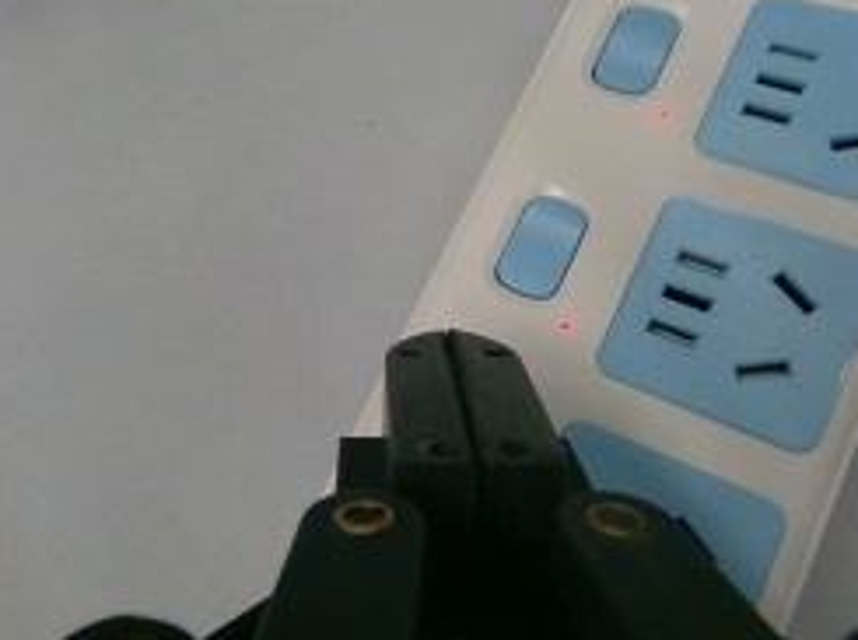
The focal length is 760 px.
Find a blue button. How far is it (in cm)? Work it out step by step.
Position in the image: (642, 36)
Edges: (609, 36), (662, 62)
Size in the image = sqrt((662 - 609)**2 + (62 - 36)**2) = 59 px
Actual size ~ 1.1 cm
Distance from the camera = focal length * actual size / size in the image = 760 * 1.1 / 59 = 14.2 cm
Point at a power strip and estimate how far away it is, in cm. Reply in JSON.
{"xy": [691, 246], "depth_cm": 12.4}
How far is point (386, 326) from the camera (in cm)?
16.5
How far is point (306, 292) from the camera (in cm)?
17.2
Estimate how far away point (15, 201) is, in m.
0.201
